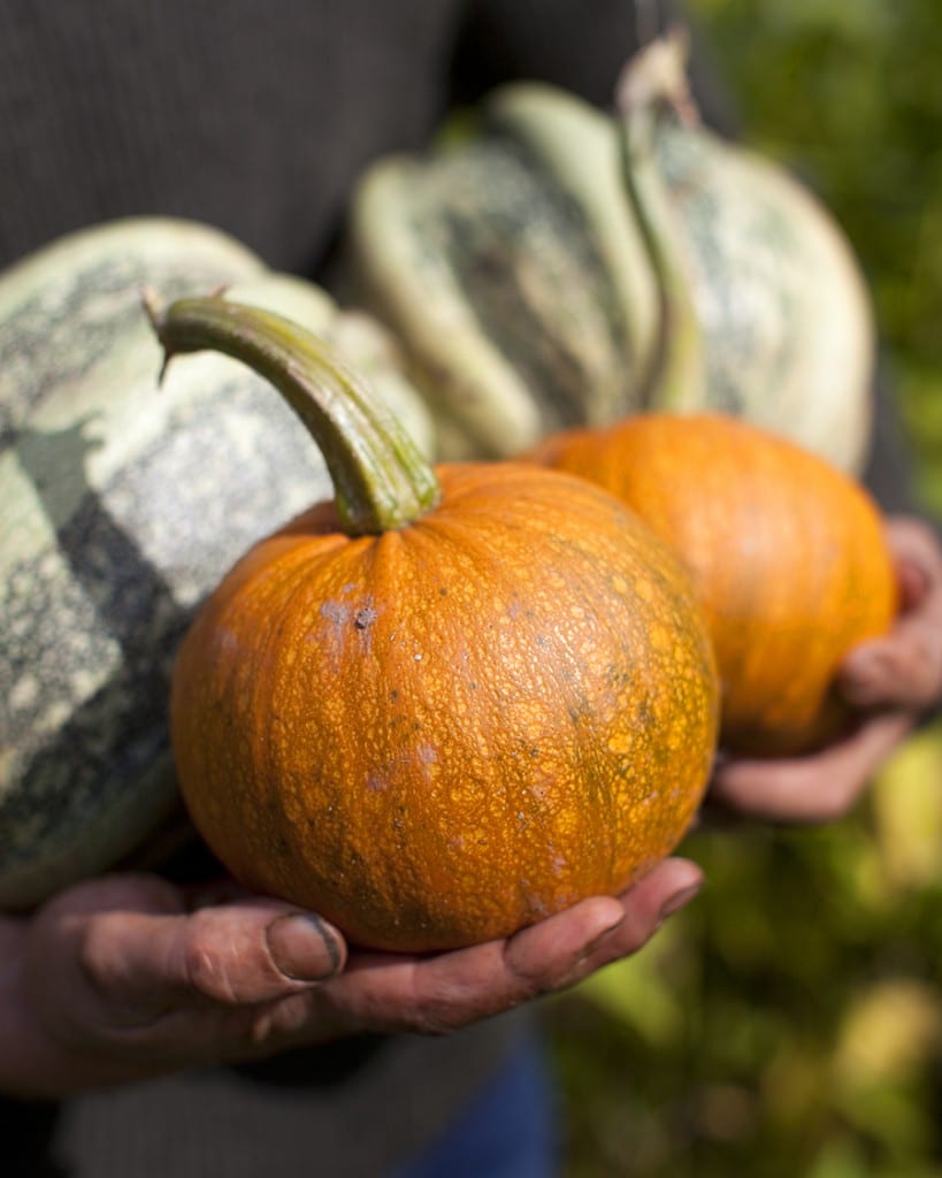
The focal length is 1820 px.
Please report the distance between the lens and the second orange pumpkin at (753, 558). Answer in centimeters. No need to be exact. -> 51 cm.
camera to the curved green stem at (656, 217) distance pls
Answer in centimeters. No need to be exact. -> 56 cm.
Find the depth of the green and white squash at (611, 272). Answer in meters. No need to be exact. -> 0.63 m.
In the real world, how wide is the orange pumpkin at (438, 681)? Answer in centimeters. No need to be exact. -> 13 cm.
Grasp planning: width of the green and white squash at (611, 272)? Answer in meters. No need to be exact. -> 0.19 m.
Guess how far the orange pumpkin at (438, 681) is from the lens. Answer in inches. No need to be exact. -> 16 in.
